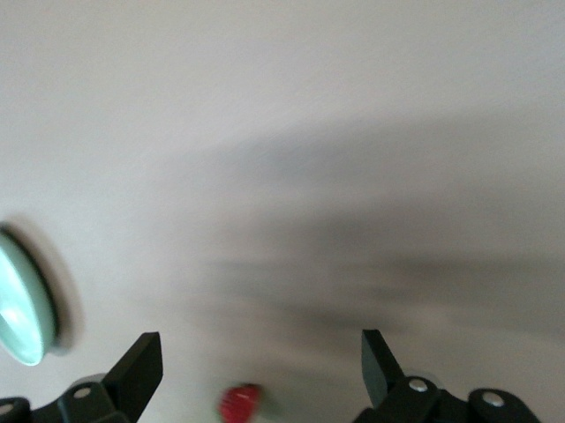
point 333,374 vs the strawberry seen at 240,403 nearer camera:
Point 333,374
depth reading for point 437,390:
10cm
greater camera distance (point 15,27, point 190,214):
Point 15,27
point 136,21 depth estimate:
23cm
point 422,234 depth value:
17cm
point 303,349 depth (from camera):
23cm
